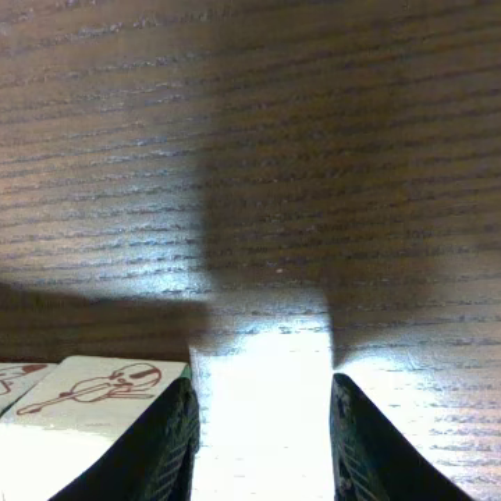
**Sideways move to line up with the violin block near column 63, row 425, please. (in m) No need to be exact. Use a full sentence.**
The arm's lateral step to align the jaws with the violin block near column 63, row 425 is 0.04 meters left.

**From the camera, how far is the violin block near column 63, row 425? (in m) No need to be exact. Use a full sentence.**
The z-distance from the camera to the violin block near column 63, row 425 is 0.09 meters.

